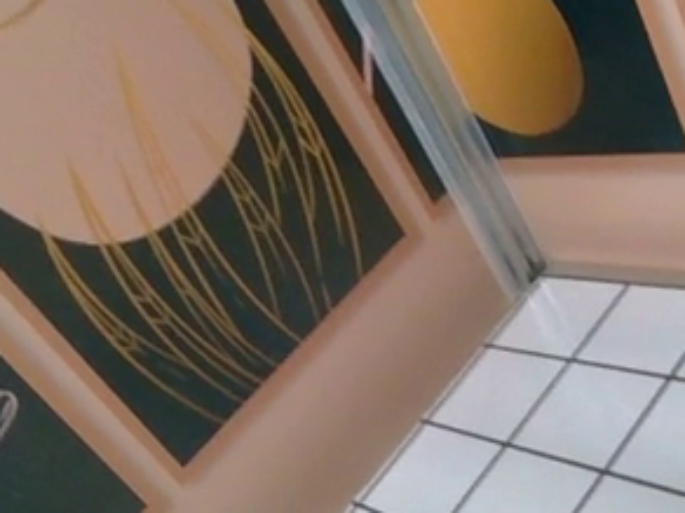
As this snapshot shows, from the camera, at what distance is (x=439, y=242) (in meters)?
0.927

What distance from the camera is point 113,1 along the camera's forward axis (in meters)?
0.725

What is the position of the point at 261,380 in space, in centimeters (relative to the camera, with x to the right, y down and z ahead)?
(-7.1, 11.0, 81.3)

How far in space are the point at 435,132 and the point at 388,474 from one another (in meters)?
0.326

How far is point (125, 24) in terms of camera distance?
2.401ft

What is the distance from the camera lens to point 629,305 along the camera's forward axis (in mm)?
814

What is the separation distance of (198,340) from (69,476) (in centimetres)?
15.1

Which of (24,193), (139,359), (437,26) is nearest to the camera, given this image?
(24,193)

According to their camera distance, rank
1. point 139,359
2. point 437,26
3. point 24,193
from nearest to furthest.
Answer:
point 24,193 → point 139,359 → point 437,26

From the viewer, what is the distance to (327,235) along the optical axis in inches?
33.46

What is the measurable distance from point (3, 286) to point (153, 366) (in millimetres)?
136

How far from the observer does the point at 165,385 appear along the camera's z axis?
761 mm

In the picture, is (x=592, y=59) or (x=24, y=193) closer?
(x=24, y=193)

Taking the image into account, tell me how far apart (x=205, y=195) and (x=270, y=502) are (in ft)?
0.910

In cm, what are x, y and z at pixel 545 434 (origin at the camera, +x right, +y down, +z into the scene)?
(16.5, 14.5, 73.8)

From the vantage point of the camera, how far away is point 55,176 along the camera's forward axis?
703 millimetres

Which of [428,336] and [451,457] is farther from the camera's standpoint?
[428,336]

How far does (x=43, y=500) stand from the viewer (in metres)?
0.701

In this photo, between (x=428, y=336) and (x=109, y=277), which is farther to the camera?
(x=428, y=336)

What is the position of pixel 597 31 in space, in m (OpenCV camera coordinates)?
(0.195, -0.170, 0.729)

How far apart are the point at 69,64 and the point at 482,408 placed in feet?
1.426

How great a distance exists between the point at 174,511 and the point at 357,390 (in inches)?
8.27

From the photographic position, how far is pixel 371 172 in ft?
2.869
